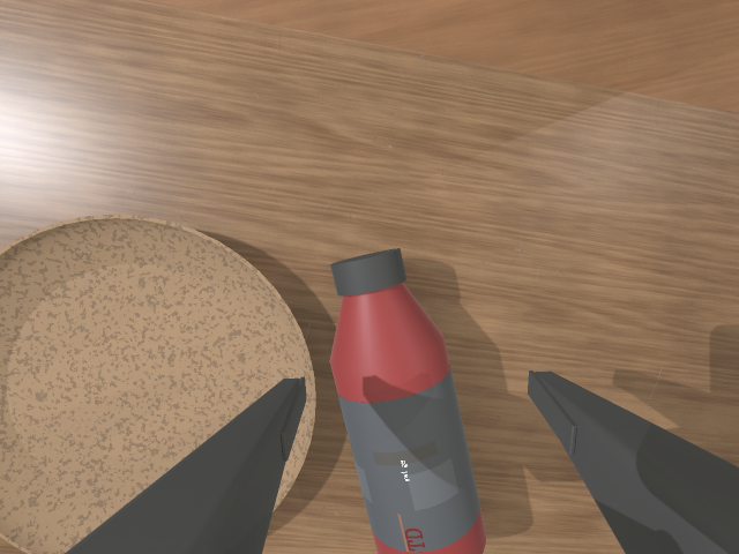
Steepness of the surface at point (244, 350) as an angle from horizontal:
0°
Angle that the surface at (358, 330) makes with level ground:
40°
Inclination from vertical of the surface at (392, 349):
65°
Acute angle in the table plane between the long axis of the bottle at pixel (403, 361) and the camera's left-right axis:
77°
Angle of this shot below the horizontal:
83°
